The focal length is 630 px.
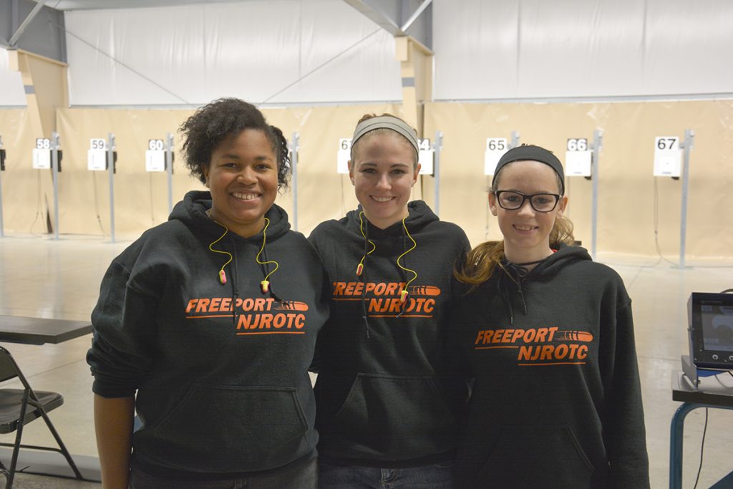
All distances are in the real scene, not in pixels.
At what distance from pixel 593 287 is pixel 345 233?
621 millimetres

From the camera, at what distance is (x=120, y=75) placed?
11391mm

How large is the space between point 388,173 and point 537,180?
36 centimetres

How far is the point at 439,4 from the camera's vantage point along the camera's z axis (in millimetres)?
10031

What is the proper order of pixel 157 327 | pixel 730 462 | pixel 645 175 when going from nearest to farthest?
pixel 157 327 → pixel 730 462 → pixel 645 175

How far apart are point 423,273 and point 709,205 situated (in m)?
8.72

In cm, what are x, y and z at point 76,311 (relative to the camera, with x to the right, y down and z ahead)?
(-246, 57, 536)

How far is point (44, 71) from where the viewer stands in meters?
11.0

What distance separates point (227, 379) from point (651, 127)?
8991 mm

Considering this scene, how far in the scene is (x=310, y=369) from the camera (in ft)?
5.16

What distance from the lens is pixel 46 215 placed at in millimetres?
11414

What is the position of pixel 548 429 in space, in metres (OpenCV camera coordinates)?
(0.41, 0.42, 1.43)

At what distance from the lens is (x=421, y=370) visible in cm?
149

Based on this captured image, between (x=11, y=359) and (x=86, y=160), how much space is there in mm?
9896

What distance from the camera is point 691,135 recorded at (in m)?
7.91

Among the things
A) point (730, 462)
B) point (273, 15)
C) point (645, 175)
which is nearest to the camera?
point (730, 462)

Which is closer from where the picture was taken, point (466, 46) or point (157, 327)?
point (157, 327)

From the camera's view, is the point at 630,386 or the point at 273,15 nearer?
the point at 630,386

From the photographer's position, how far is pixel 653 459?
280 cm

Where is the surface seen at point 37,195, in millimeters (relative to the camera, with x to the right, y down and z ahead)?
(-5936, -878, 11375)

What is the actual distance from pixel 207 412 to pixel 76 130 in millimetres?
11274

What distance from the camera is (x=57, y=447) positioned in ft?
9.61

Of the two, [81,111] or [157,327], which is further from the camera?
[81,111]
